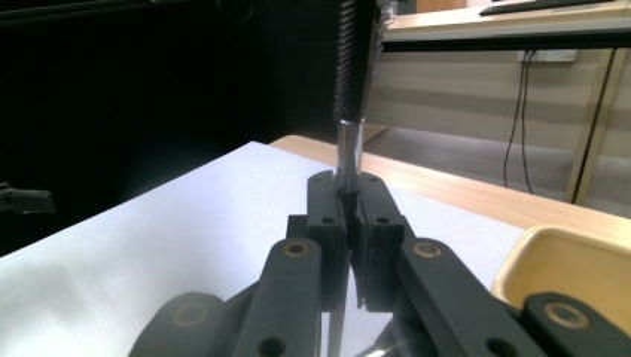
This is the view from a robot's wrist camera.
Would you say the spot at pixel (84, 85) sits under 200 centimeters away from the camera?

yes

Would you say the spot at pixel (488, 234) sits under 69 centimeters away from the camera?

yes

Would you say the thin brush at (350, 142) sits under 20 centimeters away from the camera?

yes

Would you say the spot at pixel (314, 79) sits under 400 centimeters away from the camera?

yes

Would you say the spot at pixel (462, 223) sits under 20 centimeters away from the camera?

no

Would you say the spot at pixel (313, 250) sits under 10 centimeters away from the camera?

yes

